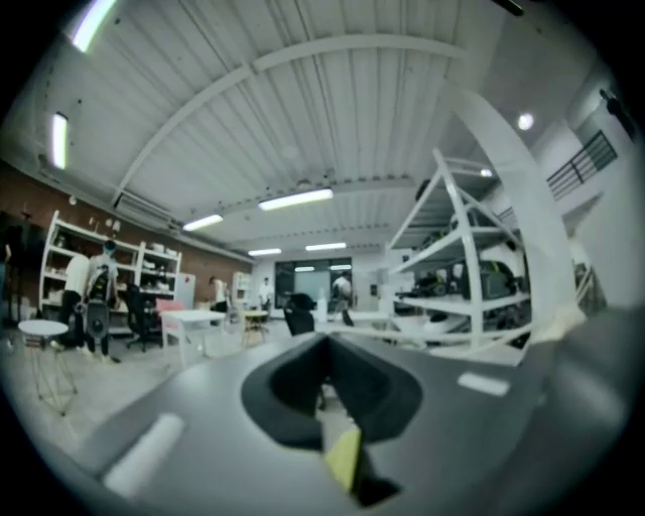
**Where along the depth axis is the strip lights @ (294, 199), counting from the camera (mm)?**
2160

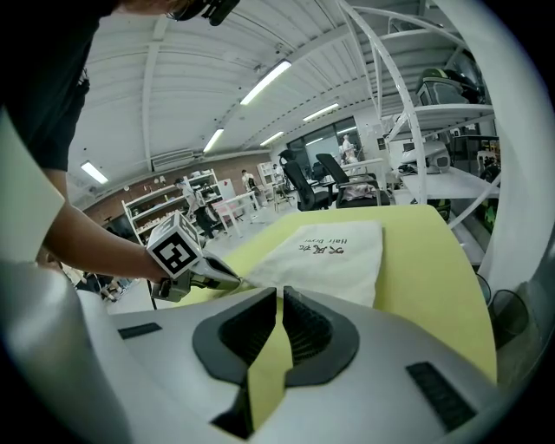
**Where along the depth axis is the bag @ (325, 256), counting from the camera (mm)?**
250

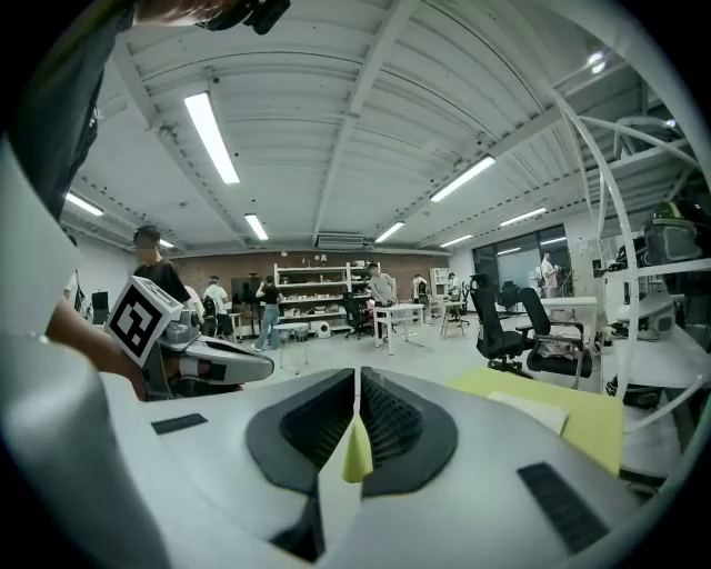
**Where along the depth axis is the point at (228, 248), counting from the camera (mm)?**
3793

